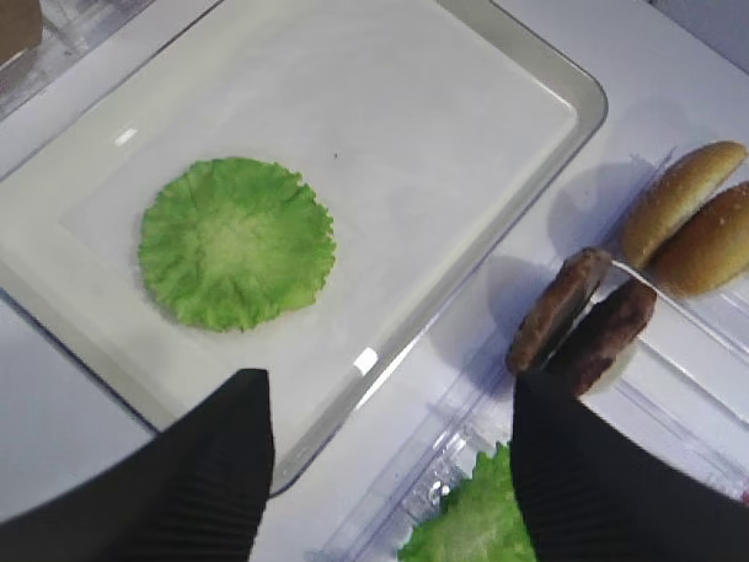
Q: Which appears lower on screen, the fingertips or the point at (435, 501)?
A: the point at (435, 501)
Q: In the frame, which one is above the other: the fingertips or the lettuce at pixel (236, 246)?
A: the lettuce at pixel (236, 246)
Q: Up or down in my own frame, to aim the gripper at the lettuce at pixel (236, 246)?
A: down
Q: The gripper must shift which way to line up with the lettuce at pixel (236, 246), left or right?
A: left
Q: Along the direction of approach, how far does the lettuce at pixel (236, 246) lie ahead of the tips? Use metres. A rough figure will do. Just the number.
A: 0.24
